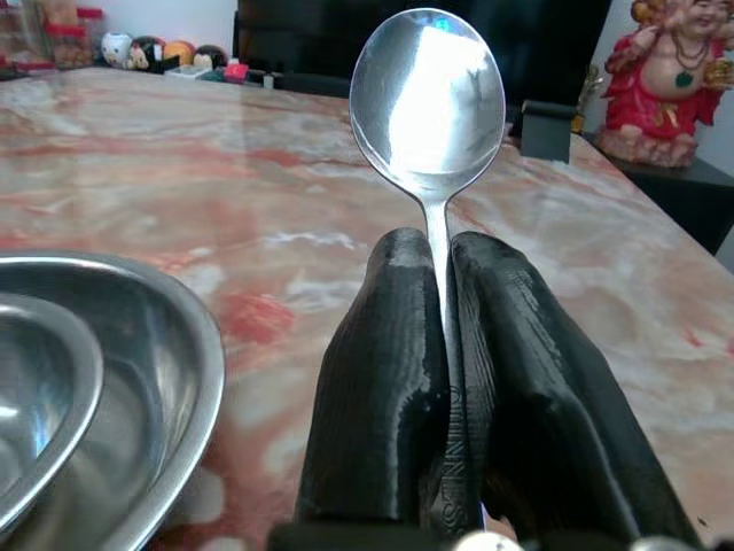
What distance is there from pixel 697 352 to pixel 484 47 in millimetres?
218

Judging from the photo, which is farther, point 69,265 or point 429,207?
point 69,265

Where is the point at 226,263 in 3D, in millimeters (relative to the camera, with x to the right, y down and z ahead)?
(-82, -4, 271)

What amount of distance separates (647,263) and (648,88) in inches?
40.73

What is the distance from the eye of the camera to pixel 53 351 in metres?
0.144

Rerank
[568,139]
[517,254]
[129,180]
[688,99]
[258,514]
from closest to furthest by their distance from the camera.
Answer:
[517,254] < [258,514] < [129,180] < [568,139] < [688,99]

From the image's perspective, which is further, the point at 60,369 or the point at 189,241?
the point at 189,241

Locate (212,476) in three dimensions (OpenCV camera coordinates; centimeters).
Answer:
(-5.1, 6.8, 15.4)

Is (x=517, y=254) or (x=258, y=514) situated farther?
(x=258, y=514)

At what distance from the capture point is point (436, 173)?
0.390ft

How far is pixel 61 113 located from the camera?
50.6 cm

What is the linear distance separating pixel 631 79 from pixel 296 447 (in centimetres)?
131.6

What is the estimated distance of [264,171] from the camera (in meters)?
0.411

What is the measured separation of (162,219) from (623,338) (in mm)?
289

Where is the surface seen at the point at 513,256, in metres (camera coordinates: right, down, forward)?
(0.025, -0.002, 0.081)

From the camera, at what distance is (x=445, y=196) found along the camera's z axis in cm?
11.8

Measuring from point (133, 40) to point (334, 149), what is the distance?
1.318 meters

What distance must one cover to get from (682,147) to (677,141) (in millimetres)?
24

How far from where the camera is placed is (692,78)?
110.5cm

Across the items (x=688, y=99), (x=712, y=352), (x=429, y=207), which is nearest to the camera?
(x=429, y=207)

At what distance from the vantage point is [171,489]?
10.5 centimetres

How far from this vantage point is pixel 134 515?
0.325ft

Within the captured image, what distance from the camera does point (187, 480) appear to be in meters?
0.109
